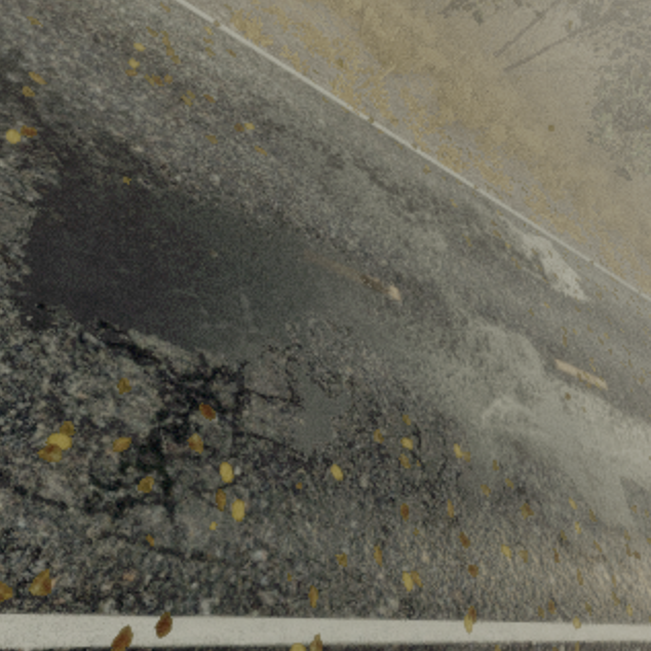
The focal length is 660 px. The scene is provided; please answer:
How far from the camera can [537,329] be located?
33.6 feet

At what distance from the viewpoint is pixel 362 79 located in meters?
11.2

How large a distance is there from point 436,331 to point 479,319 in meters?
1.20

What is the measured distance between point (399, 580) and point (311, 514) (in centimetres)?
108

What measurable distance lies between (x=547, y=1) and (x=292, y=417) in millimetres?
14559

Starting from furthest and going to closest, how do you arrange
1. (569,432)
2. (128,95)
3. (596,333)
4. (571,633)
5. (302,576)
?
(596,333), (569,432), (571,633), (128,95), (302,576)

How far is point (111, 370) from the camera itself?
198 inches

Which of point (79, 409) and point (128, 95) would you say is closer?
point (79, 409)

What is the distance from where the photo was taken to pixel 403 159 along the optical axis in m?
10.3

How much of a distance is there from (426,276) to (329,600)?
178 inches

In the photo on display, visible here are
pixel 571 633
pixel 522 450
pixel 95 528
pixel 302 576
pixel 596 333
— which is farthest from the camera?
pixel 596 333

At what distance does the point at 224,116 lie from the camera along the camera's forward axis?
7487mm

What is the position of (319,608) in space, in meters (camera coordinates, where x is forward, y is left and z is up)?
(5.38, 0.03, -2.16)

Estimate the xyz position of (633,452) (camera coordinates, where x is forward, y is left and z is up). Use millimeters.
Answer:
(10407, -4875, -1955)

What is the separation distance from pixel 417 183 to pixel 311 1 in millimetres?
4247

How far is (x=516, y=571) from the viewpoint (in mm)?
7175

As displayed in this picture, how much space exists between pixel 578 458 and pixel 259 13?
8.11 meters

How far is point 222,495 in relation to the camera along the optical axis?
17.0 feet

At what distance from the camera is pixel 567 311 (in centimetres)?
1152

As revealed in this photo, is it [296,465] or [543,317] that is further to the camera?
[543,317]

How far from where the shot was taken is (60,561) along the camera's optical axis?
429 centimetres

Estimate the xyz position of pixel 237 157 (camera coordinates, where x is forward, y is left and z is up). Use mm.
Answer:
(7242, 973, 1911)

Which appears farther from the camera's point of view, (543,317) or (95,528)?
(543,317)
